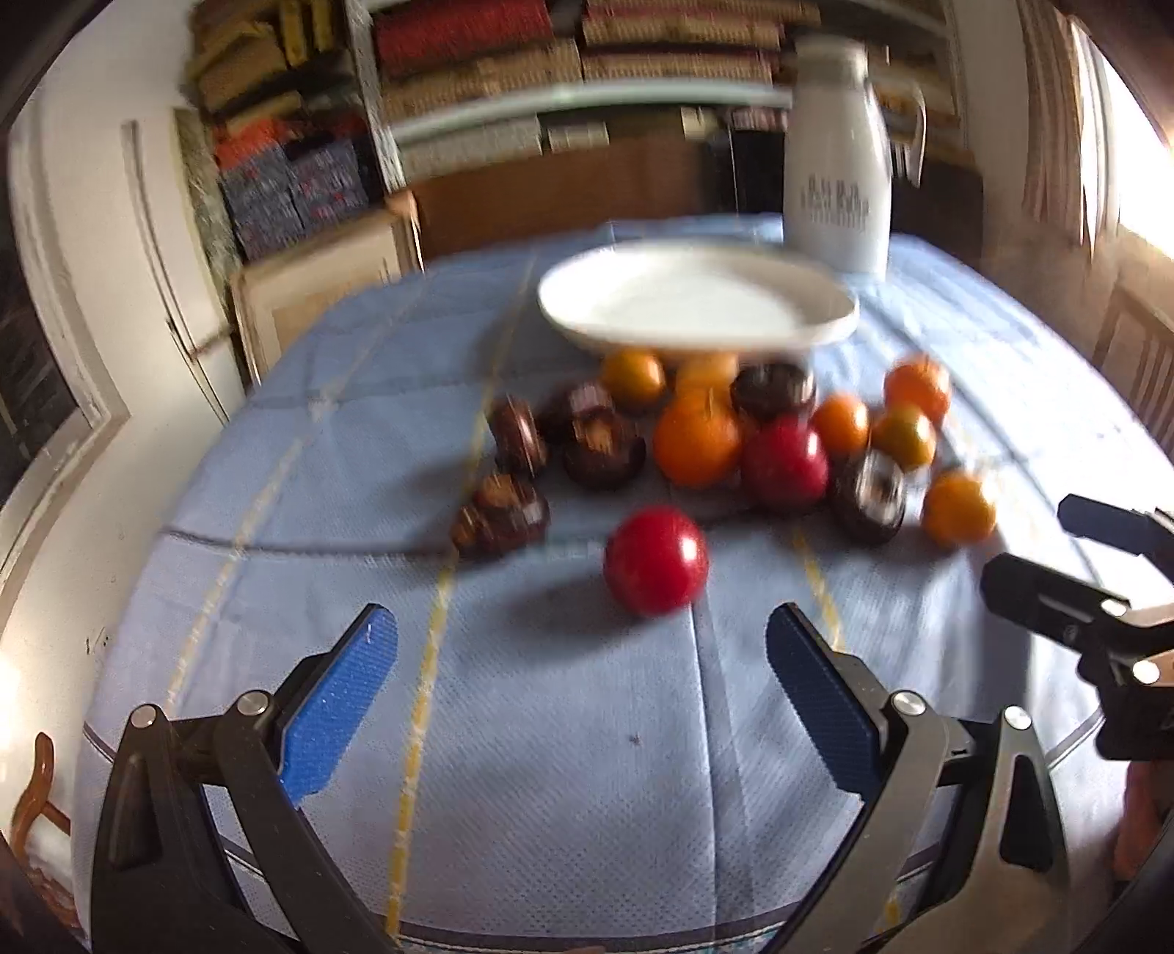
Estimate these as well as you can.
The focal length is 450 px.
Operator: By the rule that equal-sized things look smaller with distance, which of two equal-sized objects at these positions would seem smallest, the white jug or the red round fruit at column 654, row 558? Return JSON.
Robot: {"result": "the white jug"}
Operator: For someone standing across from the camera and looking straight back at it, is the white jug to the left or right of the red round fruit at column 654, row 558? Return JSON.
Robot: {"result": "left"}
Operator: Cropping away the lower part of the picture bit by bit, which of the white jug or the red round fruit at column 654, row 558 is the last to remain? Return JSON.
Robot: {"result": "the white jug"}
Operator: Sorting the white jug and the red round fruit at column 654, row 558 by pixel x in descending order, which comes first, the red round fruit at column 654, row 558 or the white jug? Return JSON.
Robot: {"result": "the white jug"}
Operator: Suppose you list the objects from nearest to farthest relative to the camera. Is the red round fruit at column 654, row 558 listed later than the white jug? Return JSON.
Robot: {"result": "no"}
